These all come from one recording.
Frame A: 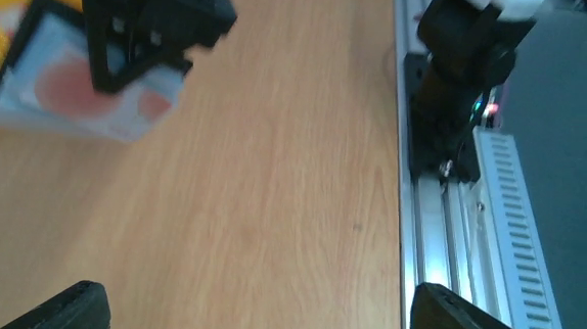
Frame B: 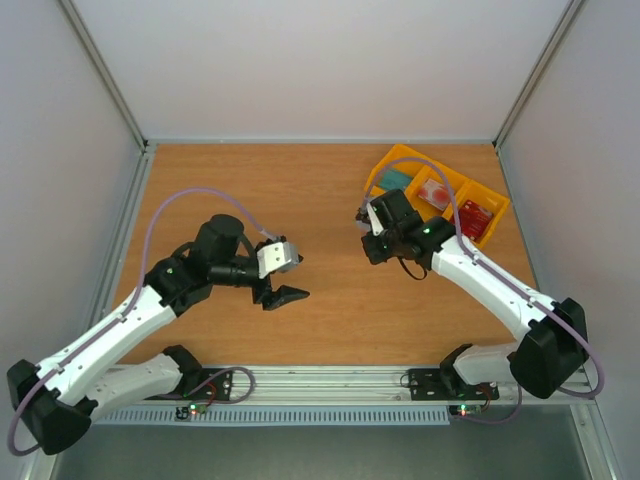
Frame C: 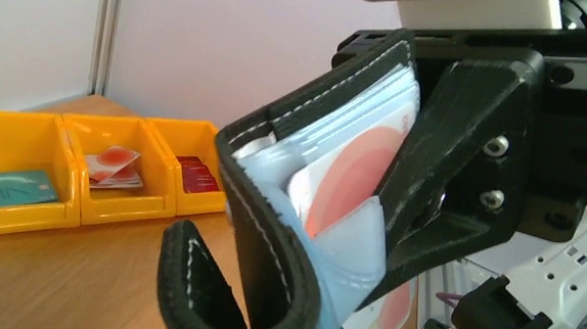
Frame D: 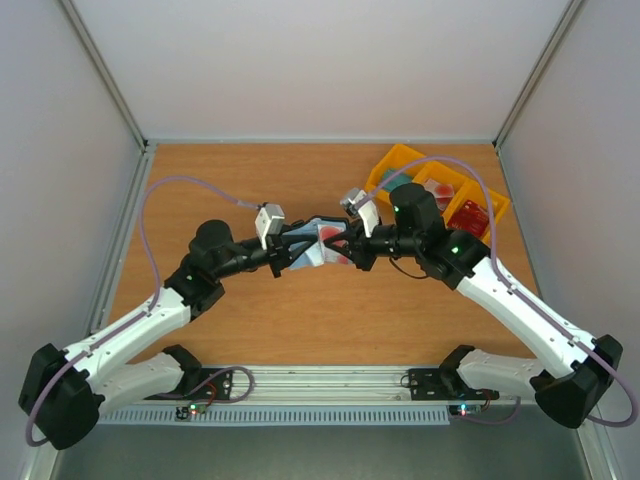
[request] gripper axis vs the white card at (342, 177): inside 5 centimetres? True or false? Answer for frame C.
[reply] True
